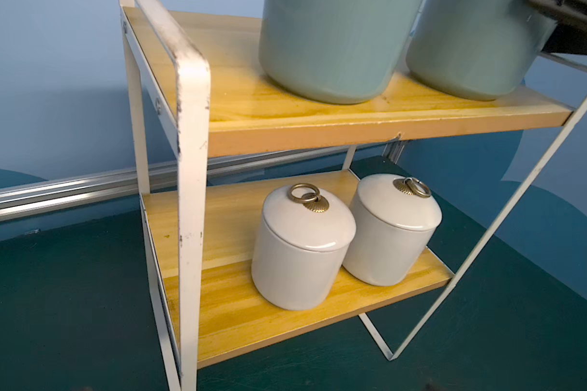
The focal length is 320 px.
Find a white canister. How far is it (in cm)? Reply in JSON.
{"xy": [306, 233], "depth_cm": 23.1}
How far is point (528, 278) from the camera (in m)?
0.574
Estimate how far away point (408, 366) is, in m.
0.418
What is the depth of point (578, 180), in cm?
60.5
